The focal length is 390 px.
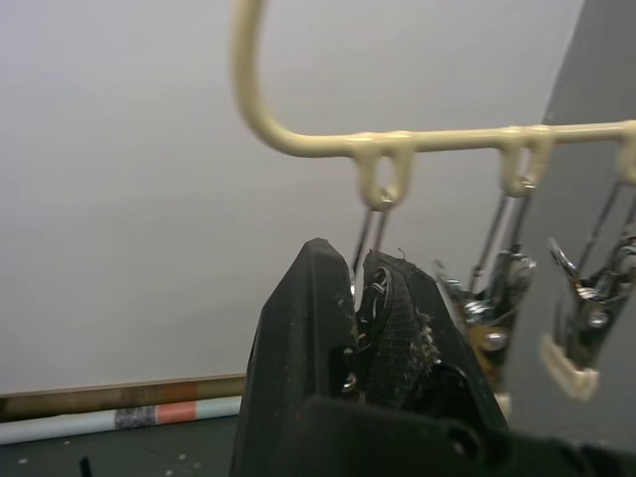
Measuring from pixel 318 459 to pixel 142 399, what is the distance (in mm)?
1062

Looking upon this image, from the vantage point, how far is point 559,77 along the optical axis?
858 mm

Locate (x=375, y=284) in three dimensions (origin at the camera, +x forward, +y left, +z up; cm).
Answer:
(9.0, -1.3, -1.1)

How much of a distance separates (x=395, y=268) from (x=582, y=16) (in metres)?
0.990

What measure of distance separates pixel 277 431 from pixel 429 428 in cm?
2.3

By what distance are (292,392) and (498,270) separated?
3.94 inches

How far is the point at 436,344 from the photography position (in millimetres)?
67

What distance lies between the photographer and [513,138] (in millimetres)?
125

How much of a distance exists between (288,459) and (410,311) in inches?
1.43

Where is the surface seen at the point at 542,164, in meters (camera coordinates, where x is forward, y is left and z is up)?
(0.133, -0.078, 0.026)

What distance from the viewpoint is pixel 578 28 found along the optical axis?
798 mm

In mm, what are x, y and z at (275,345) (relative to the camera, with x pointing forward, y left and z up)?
(68, 7, -19)

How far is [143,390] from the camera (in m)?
0.931

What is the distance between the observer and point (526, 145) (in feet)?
0.411

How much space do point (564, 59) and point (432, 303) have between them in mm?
1011

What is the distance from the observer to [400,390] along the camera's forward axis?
6.7cm

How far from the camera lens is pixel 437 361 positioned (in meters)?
0.065

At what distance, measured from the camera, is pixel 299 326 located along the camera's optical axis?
0.219 feet
